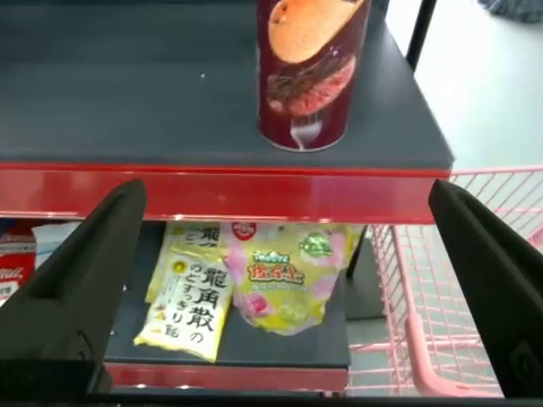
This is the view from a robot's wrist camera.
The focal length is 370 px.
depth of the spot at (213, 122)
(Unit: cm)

27.5 cm

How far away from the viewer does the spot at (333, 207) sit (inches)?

10.3 in

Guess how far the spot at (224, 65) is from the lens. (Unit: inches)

13.5 in

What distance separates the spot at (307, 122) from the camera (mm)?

235 mm

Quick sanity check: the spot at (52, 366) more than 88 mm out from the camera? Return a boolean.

false

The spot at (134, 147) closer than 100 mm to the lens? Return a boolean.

false

